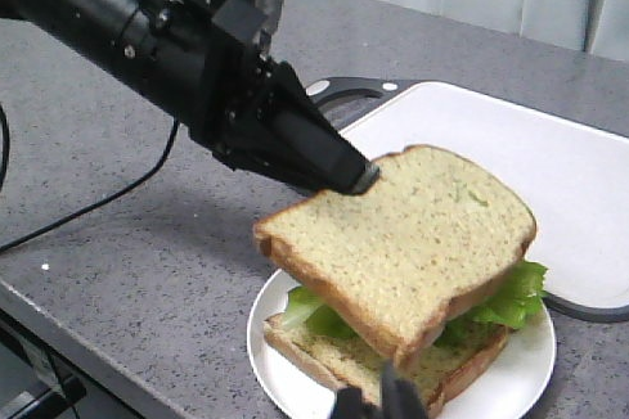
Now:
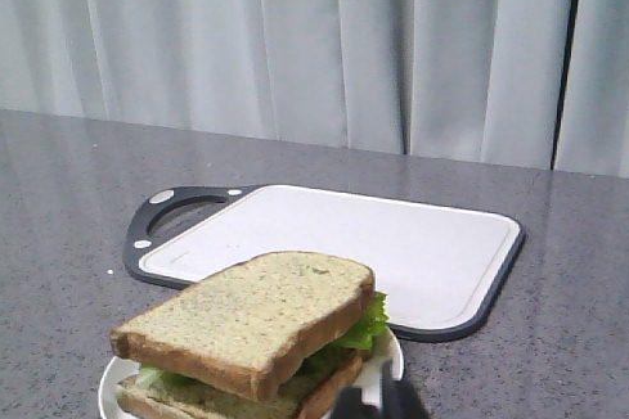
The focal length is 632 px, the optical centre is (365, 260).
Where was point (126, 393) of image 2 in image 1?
[272, 333]
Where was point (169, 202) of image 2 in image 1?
[323, 94]
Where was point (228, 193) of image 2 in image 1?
[382, 87]
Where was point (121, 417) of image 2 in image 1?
[266, 351]
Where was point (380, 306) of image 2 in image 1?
[539, 280]
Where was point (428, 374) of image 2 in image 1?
[579, 362]
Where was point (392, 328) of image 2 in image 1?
[546, 299]
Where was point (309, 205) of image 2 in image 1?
[468, 114]
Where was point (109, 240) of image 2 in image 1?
hidden
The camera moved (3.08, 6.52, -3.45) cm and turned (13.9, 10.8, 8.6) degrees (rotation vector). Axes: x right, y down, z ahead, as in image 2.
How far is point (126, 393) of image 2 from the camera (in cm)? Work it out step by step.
In image 1: (272, 333)
Lens distortion: small
Without the rotation = (272, 333) rotated by (-13.9, -10.8, -8.6) degrees = (161, 528)
Disparity in y = 528 - 393 = 135 px
Pixels from centre = 528 - 260 = 268 px
Depth = (focal length · move down - pixels from centre · move ahead) / disparity = (632 · 6.52 - 268 · (-3.45)) / 135 = (4120.64 - (-924.6)) / 135 = 5045.24 / 135 = 37.4 cm
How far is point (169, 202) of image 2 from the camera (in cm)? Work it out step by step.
In image 1: (323, 94)
Lens distortion: small
Without the rotation = (323, 94) rotated by (-13.9, -10.8, -8.6) degrees = (190, 265)
Disparity in y = 265 - 202 = 63 px
Pixels from centre = 265 - 260 = 5 px
Depth = (focal length · move down - pixels from centre · move ahead) / disparity = (632 · 6.52 - 5 · (-3.45)) / 63 = (4120.64 - (-17.25)) / 63 = 4137.89 / 63 = 65.7 cm
